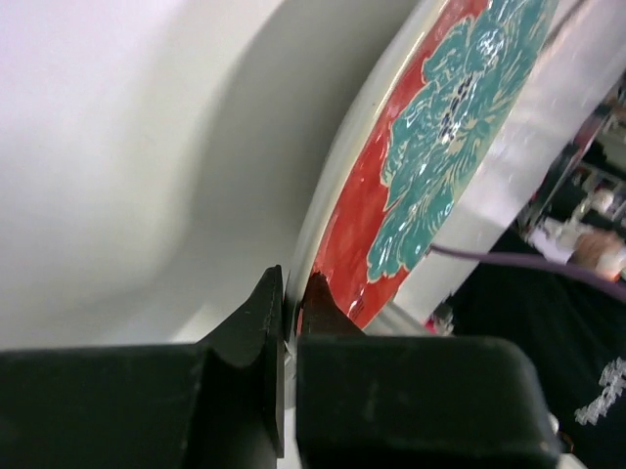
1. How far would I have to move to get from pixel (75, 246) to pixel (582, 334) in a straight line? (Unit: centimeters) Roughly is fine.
91 cm
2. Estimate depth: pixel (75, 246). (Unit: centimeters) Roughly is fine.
10 cm
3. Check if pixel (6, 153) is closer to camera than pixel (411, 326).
yes
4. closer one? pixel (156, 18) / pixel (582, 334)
pixel (156, 18)
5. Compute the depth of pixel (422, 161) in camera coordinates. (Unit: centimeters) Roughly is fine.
19 cm
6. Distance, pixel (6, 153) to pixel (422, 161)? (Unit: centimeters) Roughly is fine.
16 cm
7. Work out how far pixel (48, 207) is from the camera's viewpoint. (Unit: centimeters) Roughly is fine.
9 cm
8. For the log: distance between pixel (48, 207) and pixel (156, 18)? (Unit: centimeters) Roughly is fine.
5 cm
